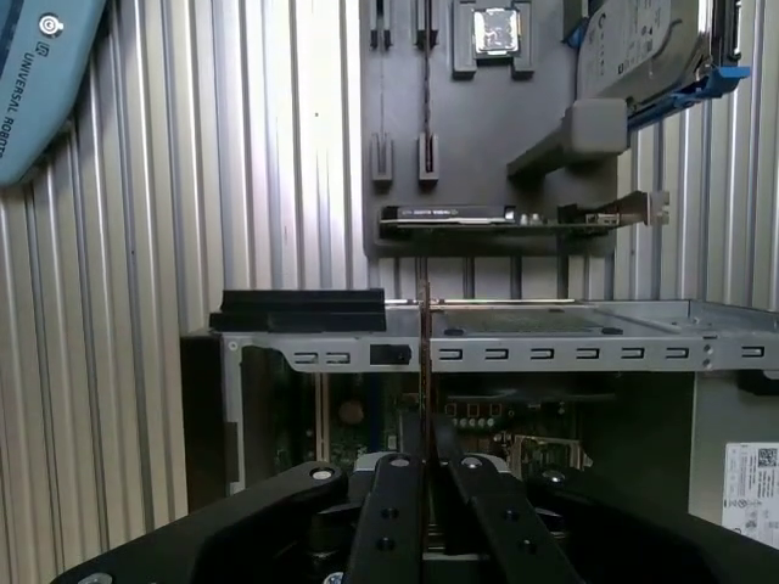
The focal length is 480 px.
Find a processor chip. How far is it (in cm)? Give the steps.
Pixel: (496, 24)
Opposite edges: (474, 32), (520, 32)
Span in pixels = 520 − 474 = 46 px
Physical span ≈ 3.5 cm
Depth = focal length × physical span / span in pixels = 480 × 3.5 / 46 = 36.5 cm
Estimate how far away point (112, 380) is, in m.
0.401
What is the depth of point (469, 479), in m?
0.108
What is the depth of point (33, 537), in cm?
41.5
